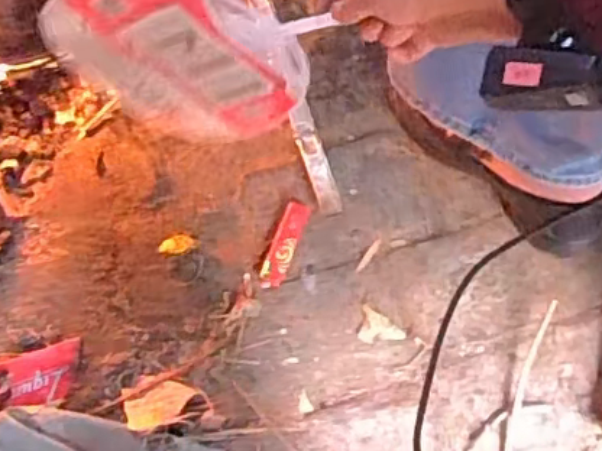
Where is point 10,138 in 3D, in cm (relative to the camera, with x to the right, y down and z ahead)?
(-30.7, -9.3, 85.0)

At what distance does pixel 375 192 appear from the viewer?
0.840 m

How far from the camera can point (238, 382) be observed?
0.779 meters

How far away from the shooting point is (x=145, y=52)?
2.246 ft

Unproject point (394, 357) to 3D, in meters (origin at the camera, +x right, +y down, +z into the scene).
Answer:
(0.090, 0.128, 0.790)

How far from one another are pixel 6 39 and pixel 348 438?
49.7cm

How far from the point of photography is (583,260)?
80.2 centimetres

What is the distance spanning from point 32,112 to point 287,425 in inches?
16.68

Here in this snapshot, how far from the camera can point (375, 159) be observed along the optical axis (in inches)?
33.58

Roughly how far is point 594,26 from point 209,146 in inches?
19.03

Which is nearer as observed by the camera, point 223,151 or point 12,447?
point 12,447

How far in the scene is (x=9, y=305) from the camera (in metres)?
0.797

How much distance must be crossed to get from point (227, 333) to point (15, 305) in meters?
0.214

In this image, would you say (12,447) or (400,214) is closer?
(12,447)

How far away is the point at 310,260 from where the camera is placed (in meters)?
0.816

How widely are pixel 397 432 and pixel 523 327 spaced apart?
159mm

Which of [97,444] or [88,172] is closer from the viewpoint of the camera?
[97,444]

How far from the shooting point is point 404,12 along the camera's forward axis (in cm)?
52.0

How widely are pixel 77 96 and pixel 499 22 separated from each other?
519mm

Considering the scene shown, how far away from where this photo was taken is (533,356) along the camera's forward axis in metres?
0.777

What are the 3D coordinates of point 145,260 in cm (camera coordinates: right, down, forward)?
(-15.7, 3.6, 81.4)
